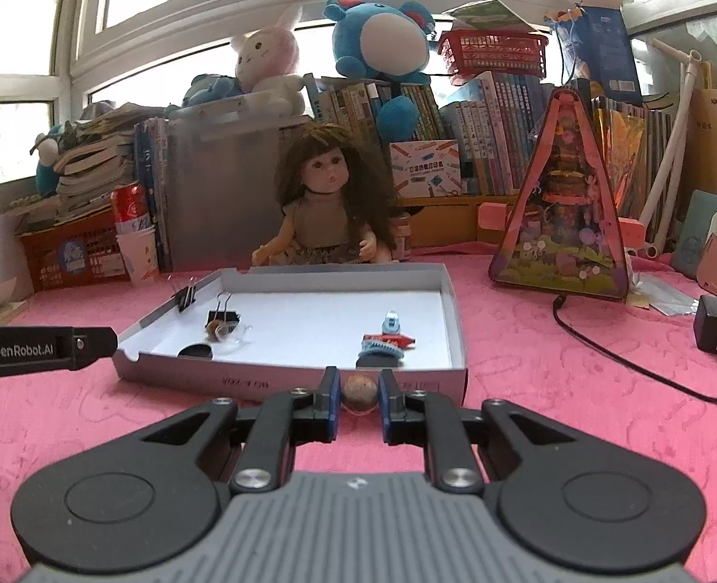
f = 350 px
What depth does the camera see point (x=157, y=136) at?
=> 0.537 metres
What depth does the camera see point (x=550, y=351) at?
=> 0.278 metres
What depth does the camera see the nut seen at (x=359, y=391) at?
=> 0.129 metres
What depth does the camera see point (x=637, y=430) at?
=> 0.170 metres
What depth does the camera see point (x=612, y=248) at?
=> 0.340 metres
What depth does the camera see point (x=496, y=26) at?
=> 0.468 metres
